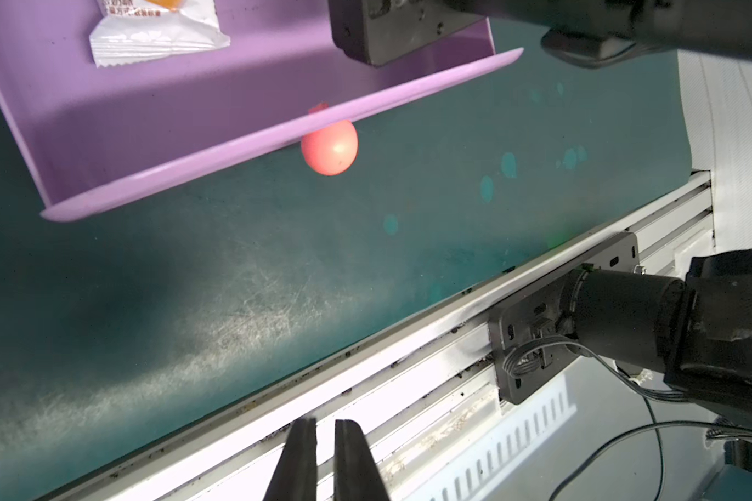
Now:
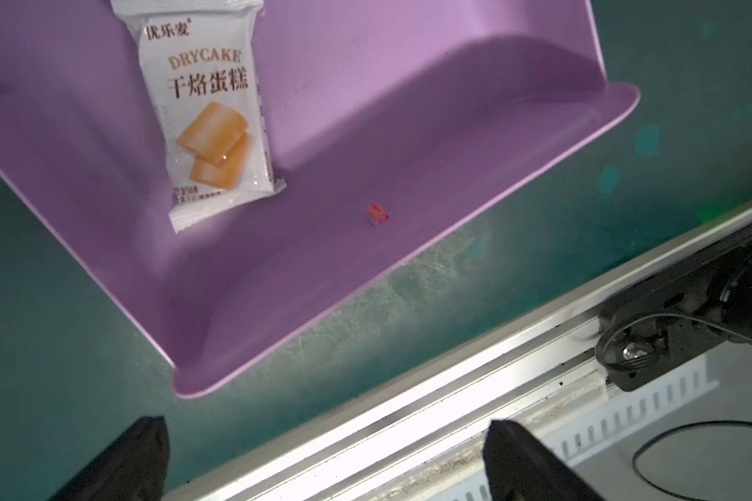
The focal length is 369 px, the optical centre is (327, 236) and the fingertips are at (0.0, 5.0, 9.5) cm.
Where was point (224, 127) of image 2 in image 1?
out of view
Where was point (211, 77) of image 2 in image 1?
out of view
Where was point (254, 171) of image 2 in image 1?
[199, 0]
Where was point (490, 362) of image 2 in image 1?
[399, 361]
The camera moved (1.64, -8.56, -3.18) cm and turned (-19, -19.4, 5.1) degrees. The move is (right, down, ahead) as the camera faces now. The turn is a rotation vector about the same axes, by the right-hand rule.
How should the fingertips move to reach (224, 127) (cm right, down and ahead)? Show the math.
Match in image 1: out of view, so can't triangulate
Estimated depth ~ 15.1 cm
Right of the camera ~ -4.2 cm
Down from the camera ~ -4.2 cm
From the fingertips = (right, down, depth) - fingertips = (-4.2, -4.2, 15.1) - (0.0, 5.0, 9.5) = (-4.2, -9.2, 5.6) cm
If I closed now, would that point be between the fingertips? no
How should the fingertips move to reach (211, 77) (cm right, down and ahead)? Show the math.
Match in image 1: out of view, so can't triangulate
Estimated depth ~ 14.5 cm
Right of the camera ~ -4.5 cm
Down from the camera ~ -5.9 cm
From the fingertips = (right, down, depth) - fingertips = (-4.5, -5.9, 14.5) - (0.0, 5.0, 9.5) = (-4.5, -10.9, 5.0) cm
If I closed now, would that point be between the fingertips? no
